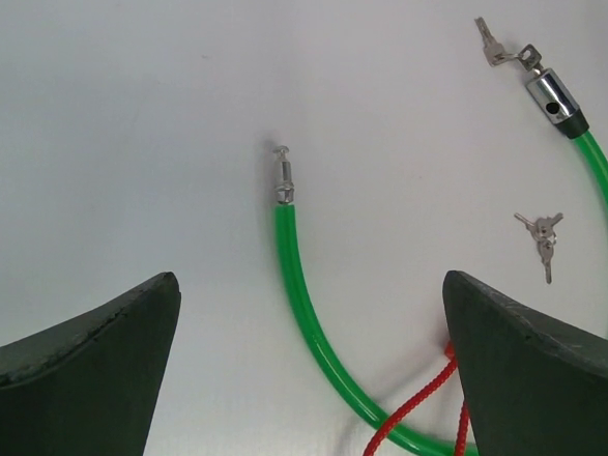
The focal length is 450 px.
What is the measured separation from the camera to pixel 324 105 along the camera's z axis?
281 mm

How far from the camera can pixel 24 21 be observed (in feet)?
0.743

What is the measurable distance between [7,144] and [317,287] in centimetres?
17.2

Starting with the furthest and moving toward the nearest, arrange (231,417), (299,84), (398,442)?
1. (299,84)
2. (398,442)
3. (231,417)

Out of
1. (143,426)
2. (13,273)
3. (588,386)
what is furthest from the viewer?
(13,273)

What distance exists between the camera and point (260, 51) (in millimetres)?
270

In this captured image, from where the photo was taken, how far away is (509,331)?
9.7 cm

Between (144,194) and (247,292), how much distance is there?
7.5 centimetres

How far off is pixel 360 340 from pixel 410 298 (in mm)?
44

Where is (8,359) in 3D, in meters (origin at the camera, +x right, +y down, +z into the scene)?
(-0.052, 0.023, 0.079)

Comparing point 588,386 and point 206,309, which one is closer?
point 588,386

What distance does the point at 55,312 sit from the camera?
211 mm

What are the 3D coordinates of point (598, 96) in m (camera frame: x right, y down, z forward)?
(0.259, -0.115, 0.381)

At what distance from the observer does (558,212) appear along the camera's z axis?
0.340m

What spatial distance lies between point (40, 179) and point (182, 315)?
9.5 centimetres

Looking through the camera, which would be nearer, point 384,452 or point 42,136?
point 42,136

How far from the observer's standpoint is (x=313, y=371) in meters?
0.250

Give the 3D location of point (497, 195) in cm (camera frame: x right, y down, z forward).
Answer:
(14.2, -2.4, 32.0)

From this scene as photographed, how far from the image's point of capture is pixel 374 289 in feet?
0.893

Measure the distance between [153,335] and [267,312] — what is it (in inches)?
4.86

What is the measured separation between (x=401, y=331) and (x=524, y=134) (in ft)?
0.619

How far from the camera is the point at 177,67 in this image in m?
0.251

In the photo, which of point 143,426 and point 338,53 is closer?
point 143,426
